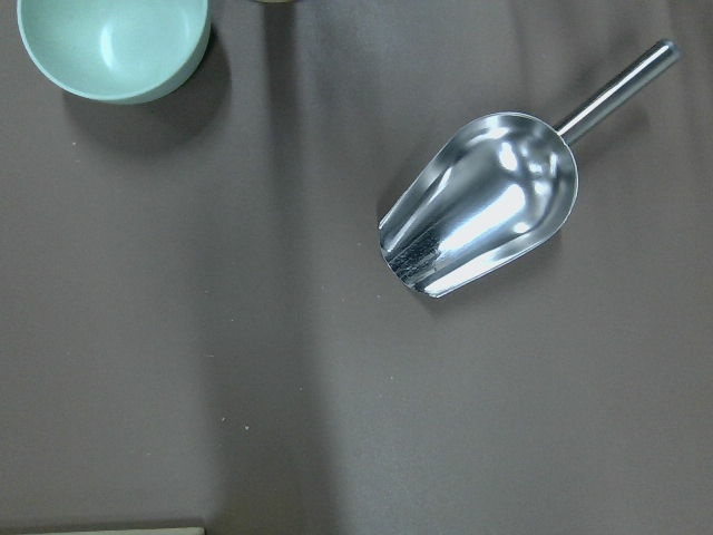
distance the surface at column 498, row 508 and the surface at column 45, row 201 Straight line: 16.7 inches.
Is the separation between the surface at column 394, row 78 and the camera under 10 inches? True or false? false
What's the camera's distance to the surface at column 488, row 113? The depth is 15.6 inches.
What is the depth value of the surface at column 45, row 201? I'd estimate 16.0 inches.
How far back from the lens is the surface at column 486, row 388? It's roughly 15.4 inches from the lens.
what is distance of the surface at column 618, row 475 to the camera It's about 15.1 inches away.
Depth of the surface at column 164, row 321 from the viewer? Close to 15.8 inches.
